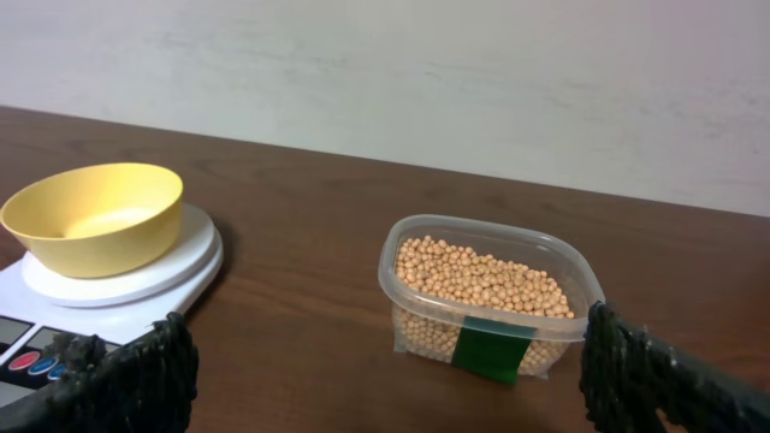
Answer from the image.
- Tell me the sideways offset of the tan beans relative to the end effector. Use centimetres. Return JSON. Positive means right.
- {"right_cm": 7.7}
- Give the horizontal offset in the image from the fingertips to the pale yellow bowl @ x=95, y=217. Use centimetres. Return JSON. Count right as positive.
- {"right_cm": -25.2}
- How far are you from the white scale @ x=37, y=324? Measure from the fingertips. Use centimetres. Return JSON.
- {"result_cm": 30.4}
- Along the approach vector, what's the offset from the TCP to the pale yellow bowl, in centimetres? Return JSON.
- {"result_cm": 23.3}
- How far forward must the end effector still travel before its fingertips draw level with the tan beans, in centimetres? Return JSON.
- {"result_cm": 18.5}
